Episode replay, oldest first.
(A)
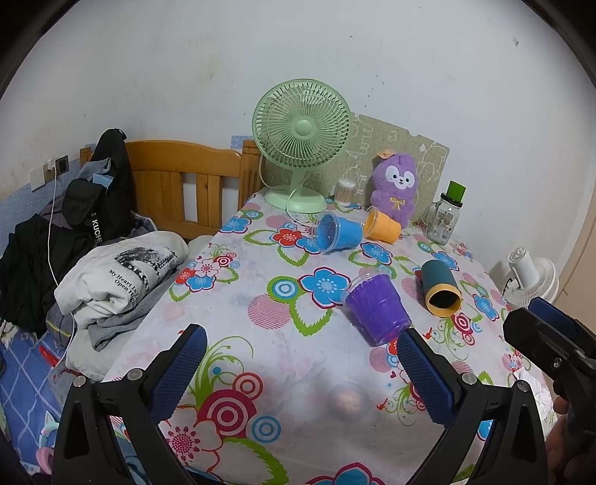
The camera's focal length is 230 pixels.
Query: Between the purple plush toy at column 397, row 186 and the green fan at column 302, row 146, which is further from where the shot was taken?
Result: purple plush toy
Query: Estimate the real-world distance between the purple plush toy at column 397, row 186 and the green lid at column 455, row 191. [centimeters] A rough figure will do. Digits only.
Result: 18
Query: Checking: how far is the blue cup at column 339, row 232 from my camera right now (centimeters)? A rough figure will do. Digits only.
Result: 40
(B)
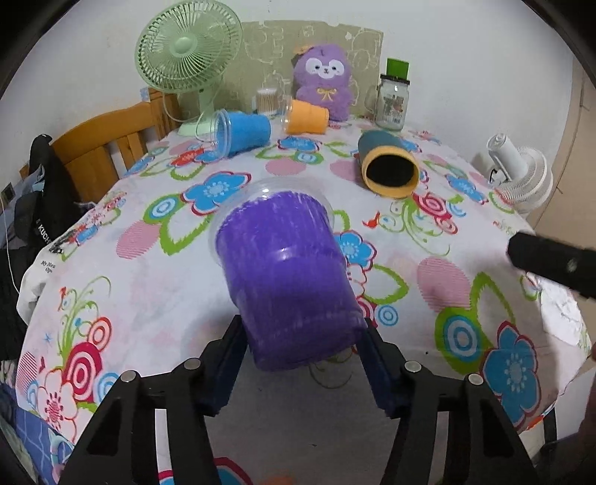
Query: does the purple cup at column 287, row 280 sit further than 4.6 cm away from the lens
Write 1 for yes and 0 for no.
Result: 1
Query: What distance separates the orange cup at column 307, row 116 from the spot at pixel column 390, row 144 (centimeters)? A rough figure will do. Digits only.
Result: 20
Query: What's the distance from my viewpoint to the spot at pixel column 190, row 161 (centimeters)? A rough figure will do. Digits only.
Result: 31
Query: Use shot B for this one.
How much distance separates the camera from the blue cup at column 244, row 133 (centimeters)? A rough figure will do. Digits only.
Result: 29
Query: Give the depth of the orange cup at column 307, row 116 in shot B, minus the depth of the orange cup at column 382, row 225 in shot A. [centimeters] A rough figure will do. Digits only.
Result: -13
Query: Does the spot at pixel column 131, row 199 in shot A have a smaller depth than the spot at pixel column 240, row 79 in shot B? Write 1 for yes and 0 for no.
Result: 0
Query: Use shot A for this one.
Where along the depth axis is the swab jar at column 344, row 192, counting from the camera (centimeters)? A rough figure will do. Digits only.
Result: 65
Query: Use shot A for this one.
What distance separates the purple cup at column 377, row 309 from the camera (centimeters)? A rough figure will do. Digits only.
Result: 26
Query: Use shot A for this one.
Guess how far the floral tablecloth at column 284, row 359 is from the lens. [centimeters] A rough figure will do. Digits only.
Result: 24
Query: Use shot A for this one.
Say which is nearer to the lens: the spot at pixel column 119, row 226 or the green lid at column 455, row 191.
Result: green lid at column 455, row 191
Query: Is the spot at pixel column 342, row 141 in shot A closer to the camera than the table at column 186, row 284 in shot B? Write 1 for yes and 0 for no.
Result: 0
